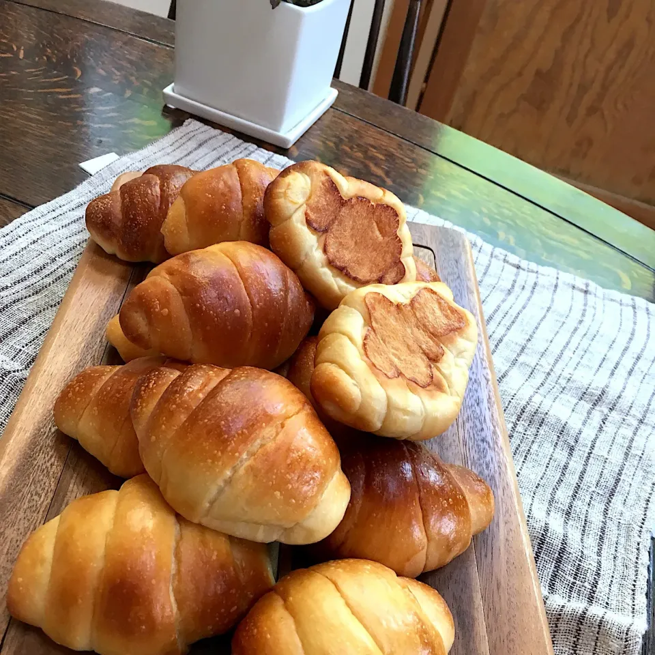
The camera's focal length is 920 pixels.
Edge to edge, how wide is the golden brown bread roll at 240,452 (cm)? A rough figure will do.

7 centimetres

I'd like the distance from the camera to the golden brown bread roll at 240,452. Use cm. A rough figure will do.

38 centimetres

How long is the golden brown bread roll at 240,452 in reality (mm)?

103 millimetres

